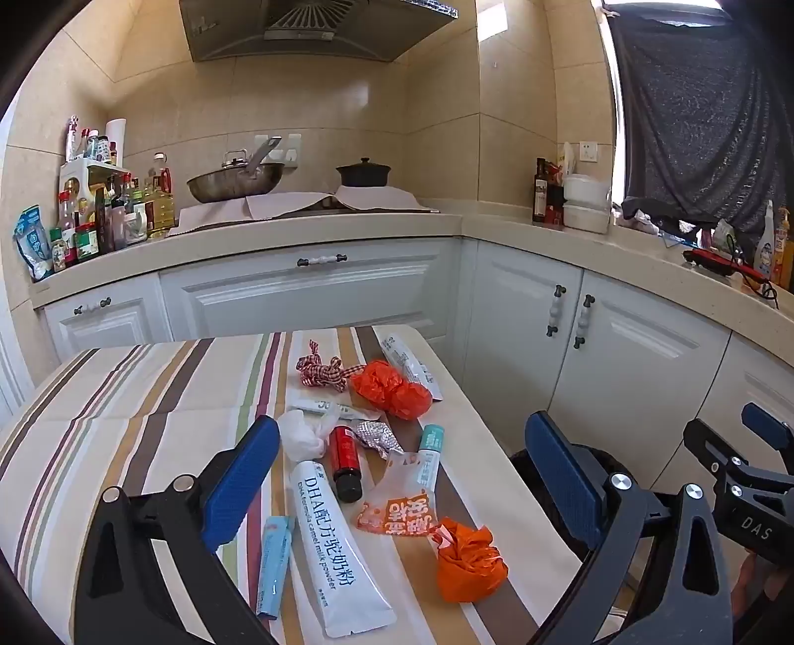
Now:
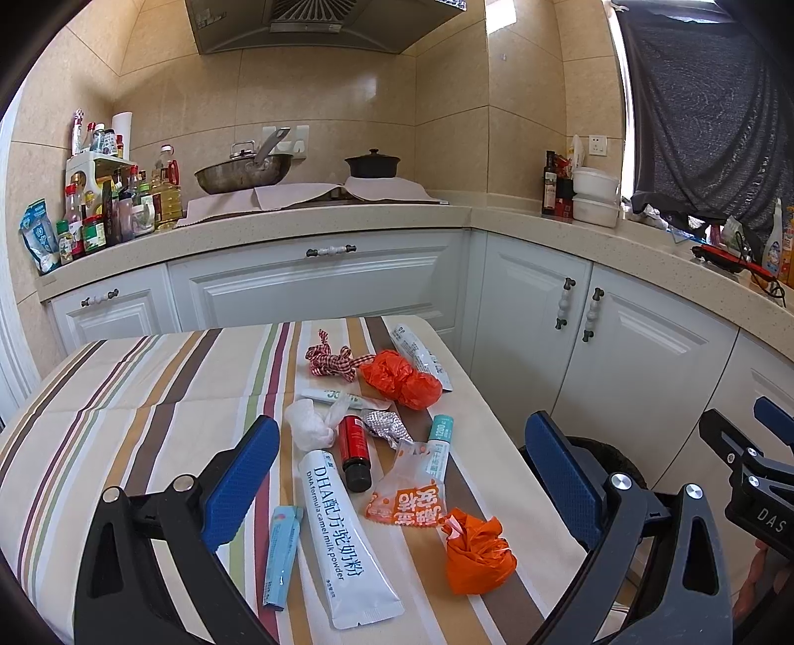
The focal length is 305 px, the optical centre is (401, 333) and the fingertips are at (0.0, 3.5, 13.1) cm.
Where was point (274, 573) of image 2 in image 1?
[267, 582]
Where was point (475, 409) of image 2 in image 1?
[466, 418]
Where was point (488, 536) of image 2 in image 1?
[478, 545]
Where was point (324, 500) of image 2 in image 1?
[315, 511]
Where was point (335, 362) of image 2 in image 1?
[326, 372]
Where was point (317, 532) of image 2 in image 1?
[308, 542]
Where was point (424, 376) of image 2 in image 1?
[414, 386]
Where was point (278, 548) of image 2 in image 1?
[270, 559]
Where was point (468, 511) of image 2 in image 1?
[458, 520]
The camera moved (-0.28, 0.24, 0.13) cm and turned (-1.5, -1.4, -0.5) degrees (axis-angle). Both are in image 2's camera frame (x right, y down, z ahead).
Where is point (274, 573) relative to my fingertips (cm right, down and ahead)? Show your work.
Same point in image 1: (267, 582)
Lens distortion: too large to triangulate
Depth ~ 13.4 cm
Right of the camera ~ -7.9 cm
Down from the camera ~ 15.0 cm
From the fingertips = (right, down, depth) - fingertips = (-7.9, 15.0, 13.4) - (0.0, 3.5, 13.1) = (-7.9, 11.5, 0.3) cm
Between the fingers? no
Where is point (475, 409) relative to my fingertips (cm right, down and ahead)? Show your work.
Same point in image 1: (466, 418)
Lens distortion: small
Corrected for the turn = (466, 418) rotated by (1.5, 1.4, 0.5) degrees = (473, 410)
Shift in x = 473 - 475 = -2 px, too small to triangulate
Depth ~ 30.9 cm
Right of the camera ~ 7.8 cm
Down from the camera ~ 8.0 cm
From the fingertips = (right, down, depth) - fingertips = (7.8, 8.0, 30.9) - (0.0, 3.5, 13.1) = (7.8, 4.5, 17.8) cm
Between the fingers? no
